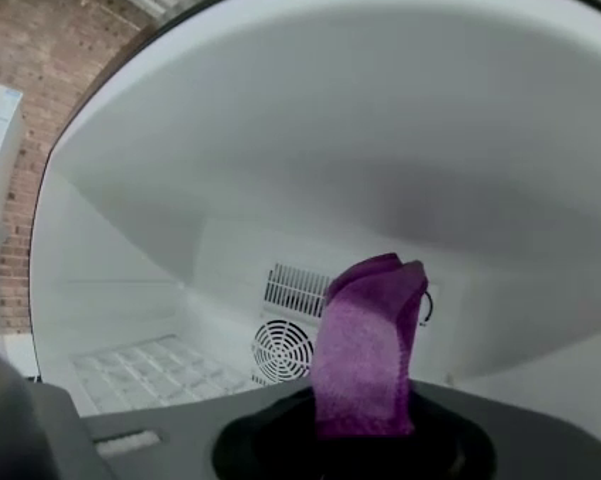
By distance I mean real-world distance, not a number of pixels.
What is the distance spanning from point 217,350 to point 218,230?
0.157 m

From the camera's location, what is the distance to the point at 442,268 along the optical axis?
0.172 metres

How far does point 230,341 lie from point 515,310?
0.326 metres

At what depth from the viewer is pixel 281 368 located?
0.698 ft

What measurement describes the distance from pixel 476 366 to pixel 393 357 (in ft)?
0.534

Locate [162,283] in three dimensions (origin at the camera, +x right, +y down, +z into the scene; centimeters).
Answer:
(-18.4, 5.2, 27.0)

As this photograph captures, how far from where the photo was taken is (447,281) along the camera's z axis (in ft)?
0.550

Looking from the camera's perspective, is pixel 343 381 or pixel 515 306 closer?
pixel 343 381

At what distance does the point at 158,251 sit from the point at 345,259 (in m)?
0.230

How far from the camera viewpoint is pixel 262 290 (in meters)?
0.246

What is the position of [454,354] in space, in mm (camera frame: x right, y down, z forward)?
(142, 109, 150)

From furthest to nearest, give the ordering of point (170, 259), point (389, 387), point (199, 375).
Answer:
point (170, 259)
point (199, 375)
point (389, 387)

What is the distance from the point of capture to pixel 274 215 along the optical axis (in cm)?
25.4

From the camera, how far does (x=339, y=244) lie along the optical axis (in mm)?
217

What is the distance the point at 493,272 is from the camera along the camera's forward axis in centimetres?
15.0

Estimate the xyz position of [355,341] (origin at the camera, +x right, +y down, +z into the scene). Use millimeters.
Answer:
(21, 41, 79)

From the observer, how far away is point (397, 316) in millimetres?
85

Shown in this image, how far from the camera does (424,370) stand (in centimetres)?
15.8

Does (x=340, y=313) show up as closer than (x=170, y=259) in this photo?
Yes

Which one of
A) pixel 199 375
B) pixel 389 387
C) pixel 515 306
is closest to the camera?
pixel 389 387

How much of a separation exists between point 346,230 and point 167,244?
0.740 feet

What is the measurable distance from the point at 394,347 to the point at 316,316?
14.4cm

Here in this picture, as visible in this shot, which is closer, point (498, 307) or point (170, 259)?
point (498, 307)
